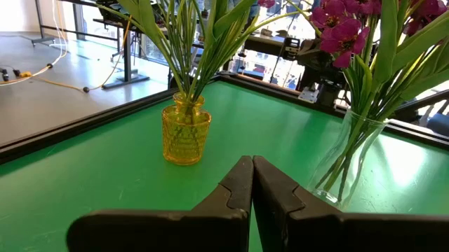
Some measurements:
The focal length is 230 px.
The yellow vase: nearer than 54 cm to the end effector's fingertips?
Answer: Yes
